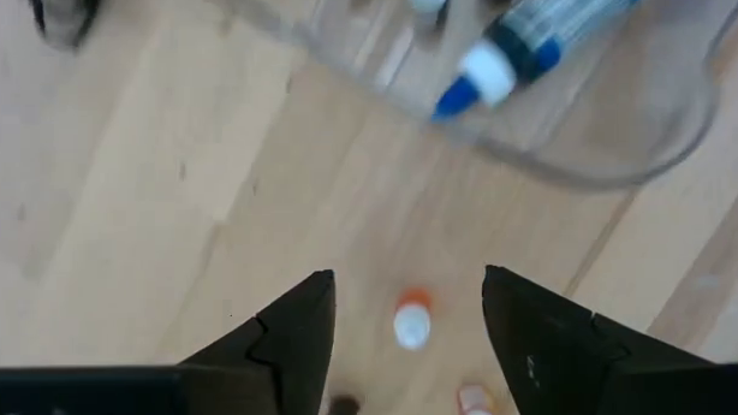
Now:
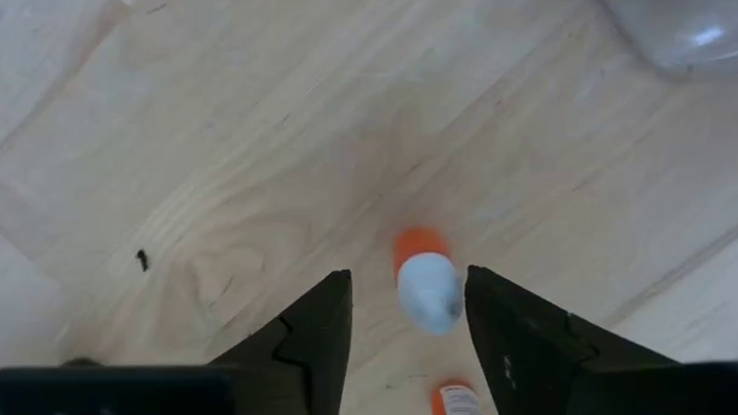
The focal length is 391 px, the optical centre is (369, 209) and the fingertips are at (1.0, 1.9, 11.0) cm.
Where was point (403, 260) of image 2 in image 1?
[398, 309]
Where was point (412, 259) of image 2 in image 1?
[404, 308]
